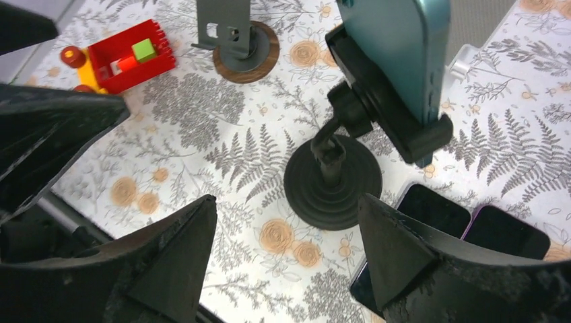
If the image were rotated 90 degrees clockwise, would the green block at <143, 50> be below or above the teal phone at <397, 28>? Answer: Above
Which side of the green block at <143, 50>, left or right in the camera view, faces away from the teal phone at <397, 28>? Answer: Left
